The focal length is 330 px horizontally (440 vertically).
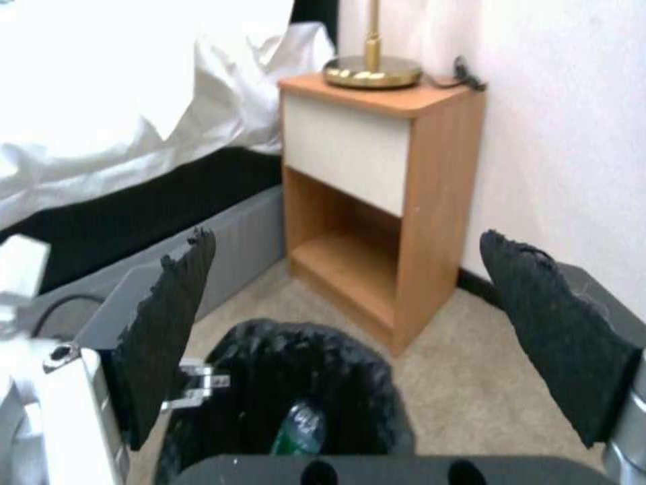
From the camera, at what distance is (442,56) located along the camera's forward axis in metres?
0.862

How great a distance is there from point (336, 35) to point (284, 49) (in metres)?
0.233

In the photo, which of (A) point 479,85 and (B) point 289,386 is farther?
(A) point 479,85

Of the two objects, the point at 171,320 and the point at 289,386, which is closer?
the point at 171,320

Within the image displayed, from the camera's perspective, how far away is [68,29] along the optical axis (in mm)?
562

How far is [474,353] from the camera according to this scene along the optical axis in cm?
79.2

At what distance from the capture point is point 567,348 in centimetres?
8.6

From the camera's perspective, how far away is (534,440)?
0.635 m

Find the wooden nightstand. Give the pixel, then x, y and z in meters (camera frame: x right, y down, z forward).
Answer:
(383, 203), at (0.122, -0.059, 0.685)

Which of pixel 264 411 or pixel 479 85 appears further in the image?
pixel 479 85

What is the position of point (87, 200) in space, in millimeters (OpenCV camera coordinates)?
(-445, -57, 612)

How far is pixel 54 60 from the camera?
54.0cm

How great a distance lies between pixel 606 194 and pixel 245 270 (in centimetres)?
86.8

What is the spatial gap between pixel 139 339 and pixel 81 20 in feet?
2.281

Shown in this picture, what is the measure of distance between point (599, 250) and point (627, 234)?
0.170 feet

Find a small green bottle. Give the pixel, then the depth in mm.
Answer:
[300, 427], 445 mm

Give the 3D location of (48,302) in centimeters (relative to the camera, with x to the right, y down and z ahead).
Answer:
(-53.3, 9.0, 62.9)

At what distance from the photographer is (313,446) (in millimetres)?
444

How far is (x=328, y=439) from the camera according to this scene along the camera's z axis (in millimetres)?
465
